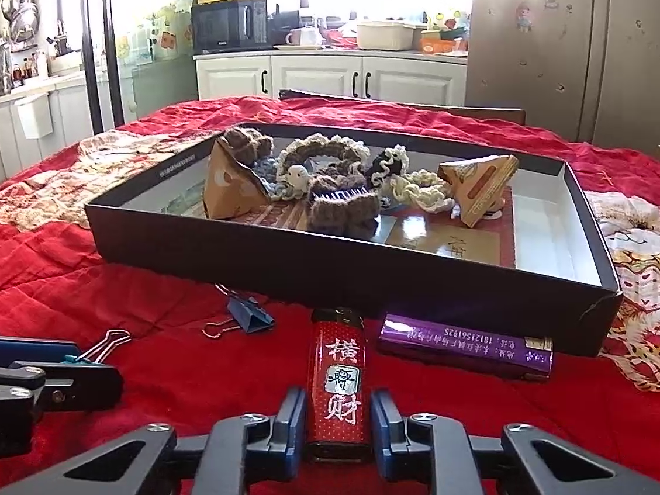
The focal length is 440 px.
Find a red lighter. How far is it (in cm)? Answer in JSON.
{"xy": [337, 429], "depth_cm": 13.1}
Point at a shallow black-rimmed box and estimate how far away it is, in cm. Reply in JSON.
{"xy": [561, 292], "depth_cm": 17.5}
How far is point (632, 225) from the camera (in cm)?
32.2
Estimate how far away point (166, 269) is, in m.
0.25
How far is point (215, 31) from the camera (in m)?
1.84
